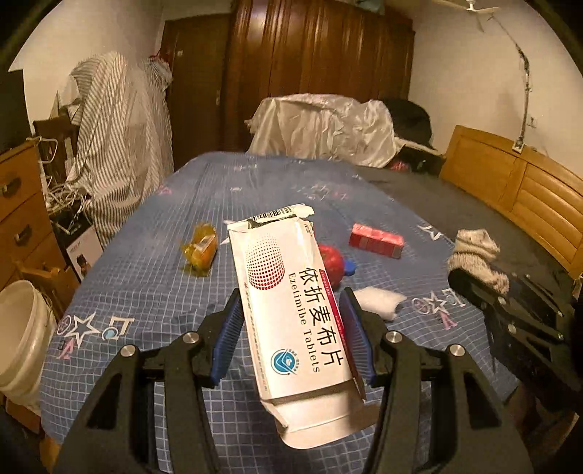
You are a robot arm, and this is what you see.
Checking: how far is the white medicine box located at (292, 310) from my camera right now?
10.0 cm
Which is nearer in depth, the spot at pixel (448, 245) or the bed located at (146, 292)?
The bed located at (146, 292)
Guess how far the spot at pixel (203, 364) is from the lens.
6.4 cm
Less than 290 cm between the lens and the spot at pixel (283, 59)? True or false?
True
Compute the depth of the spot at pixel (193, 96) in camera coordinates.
188.1 cm
